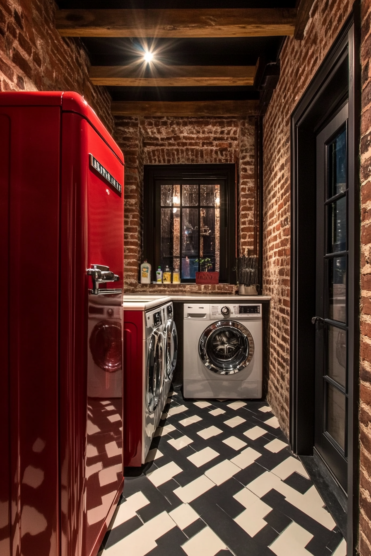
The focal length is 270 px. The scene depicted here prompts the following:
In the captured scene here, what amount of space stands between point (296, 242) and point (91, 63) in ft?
8.15

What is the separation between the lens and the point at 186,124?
3.36 m

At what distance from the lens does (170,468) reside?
1.71 meters

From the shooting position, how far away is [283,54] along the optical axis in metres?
2.16

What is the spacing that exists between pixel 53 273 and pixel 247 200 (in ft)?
8.93

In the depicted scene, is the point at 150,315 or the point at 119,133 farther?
the point at 119,133

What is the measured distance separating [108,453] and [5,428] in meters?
0.48

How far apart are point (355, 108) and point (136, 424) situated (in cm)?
191

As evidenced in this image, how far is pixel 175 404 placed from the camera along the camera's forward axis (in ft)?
8.65

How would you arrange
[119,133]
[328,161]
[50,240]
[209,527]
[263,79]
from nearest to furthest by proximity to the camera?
1. [50,240]
2. [209,527]
3. [328,161]
4. [263,79]
5. [119,133]

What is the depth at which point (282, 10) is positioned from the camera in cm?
184

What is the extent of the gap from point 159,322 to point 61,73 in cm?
196

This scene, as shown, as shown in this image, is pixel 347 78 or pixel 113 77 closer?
pixel 347 78

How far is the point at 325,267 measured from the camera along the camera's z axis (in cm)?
175

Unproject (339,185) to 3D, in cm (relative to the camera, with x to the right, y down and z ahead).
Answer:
(89, -54, 157)

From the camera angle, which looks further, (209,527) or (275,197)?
(275,197)

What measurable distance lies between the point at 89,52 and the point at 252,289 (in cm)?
274

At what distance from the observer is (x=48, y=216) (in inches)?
35.0

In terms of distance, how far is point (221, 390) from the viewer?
8.88 feet

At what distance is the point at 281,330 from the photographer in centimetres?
227

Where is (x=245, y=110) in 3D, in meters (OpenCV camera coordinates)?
(0.68, -1.88, 3.05)

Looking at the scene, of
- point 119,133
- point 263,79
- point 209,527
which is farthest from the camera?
point 119,133

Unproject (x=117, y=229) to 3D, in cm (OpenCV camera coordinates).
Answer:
(-32, -23, 128)
